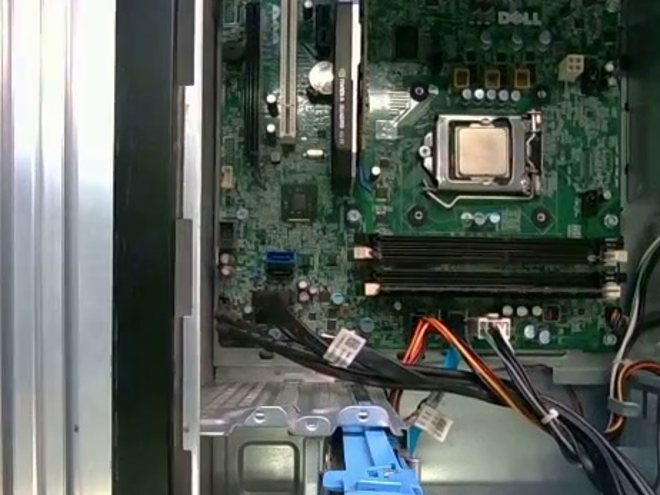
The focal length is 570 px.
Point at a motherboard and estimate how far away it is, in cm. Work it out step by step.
Position in the image: (419, 126)
Edge pixels: (220, 158), (620, 158)
Size in pixels = 620 - 220 = 400 px
True size ≈ 24.3 cm
Distance from the camera = focal length · true size / size in pixels = 570 · 24.3 / 400 = 34.6 cm
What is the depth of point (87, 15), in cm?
35.3
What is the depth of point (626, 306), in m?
0.348
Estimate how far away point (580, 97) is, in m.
0.343
